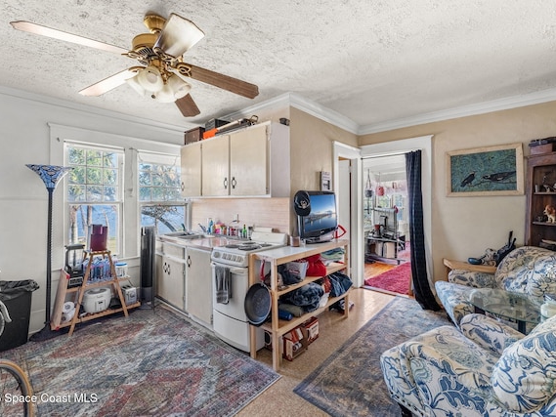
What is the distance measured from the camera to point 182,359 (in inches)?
89.8

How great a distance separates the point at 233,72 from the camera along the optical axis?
2397 millimetres

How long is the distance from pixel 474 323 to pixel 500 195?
6.73ft

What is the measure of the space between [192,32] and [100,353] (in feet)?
9.05

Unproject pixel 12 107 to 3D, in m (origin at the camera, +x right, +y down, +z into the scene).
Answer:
(-2.78, -1.05, 2.69)

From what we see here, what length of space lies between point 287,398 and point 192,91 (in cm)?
298

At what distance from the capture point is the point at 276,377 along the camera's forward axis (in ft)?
6.71

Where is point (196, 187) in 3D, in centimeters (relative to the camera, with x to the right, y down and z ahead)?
(-113, -29, 359)

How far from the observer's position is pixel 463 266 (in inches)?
119

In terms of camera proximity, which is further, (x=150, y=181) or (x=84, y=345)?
(x=150, y=181)

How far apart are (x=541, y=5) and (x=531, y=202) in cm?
194

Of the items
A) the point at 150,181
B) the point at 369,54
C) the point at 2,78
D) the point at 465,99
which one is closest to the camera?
the point at 369,54

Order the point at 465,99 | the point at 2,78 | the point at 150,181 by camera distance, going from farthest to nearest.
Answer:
the point at 150,181, the point at 465,99, the point at 2,78

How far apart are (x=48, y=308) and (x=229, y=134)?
2.74 metres

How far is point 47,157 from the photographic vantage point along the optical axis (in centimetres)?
292

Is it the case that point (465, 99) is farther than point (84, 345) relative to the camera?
Yes

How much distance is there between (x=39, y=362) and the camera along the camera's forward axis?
7.36 ft

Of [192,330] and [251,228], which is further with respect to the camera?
[251,228]

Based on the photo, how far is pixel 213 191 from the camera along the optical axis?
331cm

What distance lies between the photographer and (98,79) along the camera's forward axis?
98.8 inches

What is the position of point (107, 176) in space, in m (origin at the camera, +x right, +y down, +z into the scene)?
(-2.27, -0.43, 3.44)

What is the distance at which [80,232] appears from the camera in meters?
3.22

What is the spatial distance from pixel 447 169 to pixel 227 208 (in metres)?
2.99
